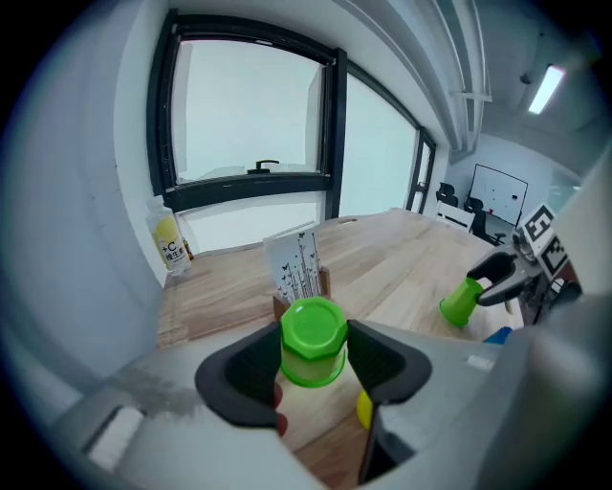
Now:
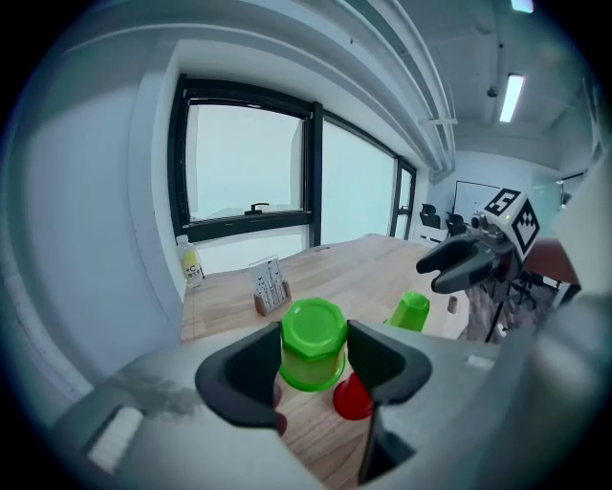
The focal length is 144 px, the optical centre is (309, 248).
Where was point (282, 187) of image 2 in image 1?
[295, 143]
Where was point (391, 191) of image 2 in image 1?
[411, 165]
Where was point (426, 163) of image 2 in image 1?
[448, 139]
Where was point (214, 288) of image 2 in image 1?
[205, 275]
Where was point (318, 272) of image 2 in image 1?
[355, 251]
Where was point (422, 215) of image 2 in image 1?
[438, 195]
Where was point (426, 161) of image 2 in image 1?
[447, 137]
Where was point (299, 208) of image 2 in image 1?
[316, 170]
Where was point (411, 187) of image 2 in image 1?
[429, 163]
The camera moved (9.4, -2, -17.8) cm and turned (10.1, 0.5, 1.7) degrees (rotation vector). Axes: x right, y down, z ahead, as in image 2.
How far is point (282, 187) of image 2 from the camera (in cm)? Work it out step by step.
Match in image 1: (295, 143)
Lens distortion: too large to triangulate
Depth by eye ≈ 98.2 cm
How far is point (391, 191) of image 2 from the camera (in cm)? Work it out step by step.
Match in image 1: (411, 165)
Lens distortion: too large to triangulate
Depth by eye ≈ 191.7 cm
